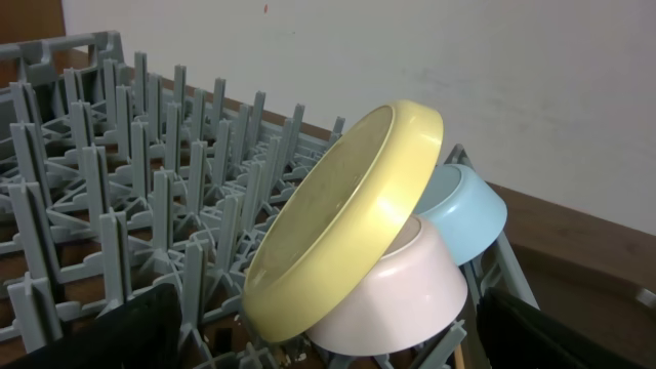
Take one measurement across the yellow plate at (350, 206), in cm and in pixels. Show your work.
True span ≈ 14.9 cm
Opposite edges: (257, 330), (425, 107)
Apparent span = √((425 - 257)² + (330 - 107)²) = 279 px
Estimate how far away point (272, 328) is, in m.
0.167
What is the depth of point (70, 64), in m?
0.382
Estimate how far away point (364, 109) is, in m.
0.590
